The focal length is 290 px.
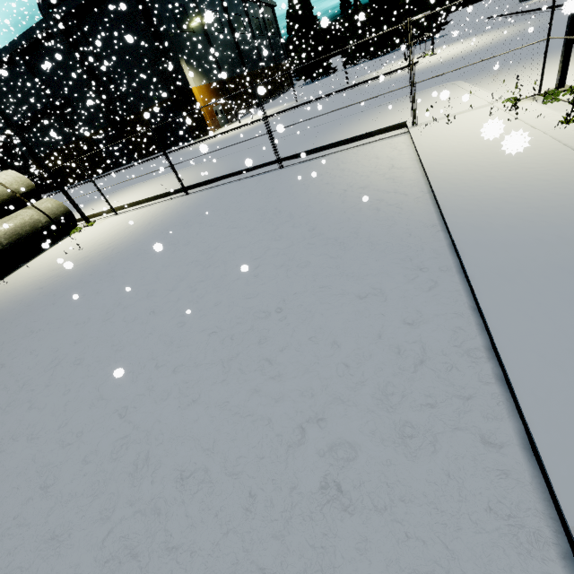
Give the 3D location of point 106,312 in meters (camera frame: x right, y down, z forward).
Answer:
(-4.32, 0.61, 6.86)

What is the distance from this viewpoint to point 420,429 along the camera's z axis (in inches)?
108

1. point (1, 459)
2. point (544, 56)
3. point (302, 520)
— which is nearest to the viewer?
point (302, 520)

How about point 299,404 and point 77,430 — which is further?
point 77,430

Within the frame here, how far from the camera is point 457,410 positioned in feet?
9.10

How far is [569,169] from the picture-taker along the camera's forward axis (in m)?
5.04

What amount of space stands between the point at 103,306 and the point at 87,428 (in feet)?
12.6

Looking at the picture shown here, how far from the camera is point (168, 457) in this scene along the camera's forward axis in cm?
336

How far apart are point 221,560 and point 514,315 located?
377 centimetres

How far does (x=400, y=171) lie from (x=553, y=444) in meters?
7.13

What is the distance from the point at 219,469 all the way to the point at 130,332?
12.6ft

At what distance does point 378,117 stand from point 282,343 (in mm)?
12918

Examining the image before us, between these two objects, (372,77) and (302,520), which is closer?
(302,520)

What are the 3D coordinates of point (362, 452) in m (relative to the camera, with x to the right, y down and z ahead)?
(0.73, 1.59, 2.75)

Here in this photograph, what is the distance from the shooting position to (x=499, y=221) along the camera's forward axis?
14.9 feet

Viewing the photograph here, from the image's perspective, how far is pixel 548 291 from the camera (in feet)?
10.8

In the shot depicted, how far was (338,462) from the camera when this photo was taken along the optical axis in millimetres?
2754

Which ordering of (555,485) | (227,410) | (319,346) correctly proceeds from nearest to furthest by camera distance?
1. (555,485)
2. (227,410)
3. (319,346)

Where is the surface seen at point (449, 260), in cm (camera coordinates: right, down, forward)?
(251, -41, 443)

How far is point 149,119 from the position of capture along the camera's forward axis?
36.8 meters

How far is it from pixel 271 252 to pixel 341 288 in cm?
234

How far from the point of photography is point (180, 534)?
2.71 m

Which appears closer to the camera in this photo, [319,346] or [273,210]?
[319,346]
